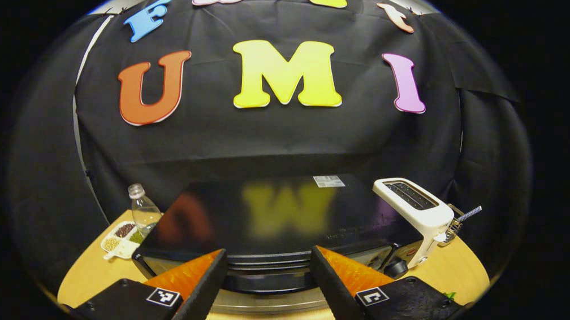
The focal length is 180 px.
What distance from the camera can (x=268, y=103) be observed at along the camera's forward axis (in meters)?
0.557

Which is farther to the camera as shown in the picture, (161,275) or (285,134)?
(285,134)

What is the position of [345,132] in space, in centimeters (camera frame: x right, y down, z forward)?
(20.3, -10.6, 57.7)

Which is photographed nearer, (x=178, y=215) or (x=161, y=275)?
(x=161, y=275)

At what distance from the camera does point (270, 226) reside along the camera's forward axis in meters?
0.186

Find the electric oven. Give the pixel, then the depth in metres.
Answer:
[273, 220], 0.196 metres

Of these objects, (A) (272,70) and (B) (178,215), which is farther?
(A) (272,70)

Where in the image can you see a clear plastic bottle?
(143,209)

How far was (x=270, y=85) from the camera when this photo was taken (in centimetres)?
54.5

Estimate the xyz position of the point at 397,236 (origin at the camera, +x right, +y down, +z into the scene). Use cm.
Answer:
(12.7, 8.9, 15.4)

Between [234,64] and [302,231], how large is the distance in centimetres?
59.5

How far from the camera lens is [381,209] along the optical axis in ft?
0.700

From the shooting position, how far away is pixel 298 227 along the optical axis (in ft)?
0.603

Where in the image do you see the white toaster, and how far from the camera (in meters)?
[412,203], 0.269 meters

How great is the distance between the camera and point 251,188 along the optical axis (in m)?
0.289

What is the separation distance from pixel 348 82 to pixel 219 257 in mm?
649

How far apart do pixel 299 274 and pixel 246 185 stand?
7.77 inches

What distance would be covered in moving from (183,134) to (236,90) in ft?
0.782

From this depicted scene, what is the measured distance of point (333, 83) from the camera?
553mm

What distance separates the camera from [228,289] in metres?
0.115
